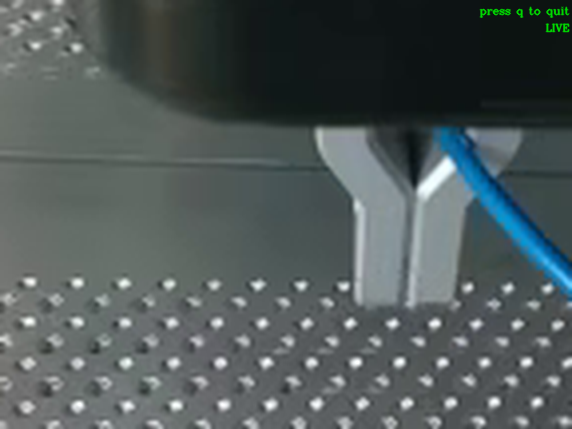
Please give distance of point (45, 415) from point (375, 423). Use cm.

About 13.7 cm

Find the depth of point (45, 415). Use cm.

About 49.0 cm

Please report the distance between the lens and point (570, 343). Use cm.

About 55.3 cm

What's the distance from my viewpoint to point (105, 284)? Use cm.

About 53.0 cm

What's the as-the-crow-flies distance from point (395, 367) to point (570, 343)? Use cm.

About 8.7 cm

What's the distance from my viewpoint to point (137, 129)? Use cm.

About 58.4 cm

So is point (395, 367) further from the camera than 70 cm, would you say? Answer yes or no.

No

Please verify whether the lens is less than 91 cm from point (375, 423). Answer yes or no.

Yes

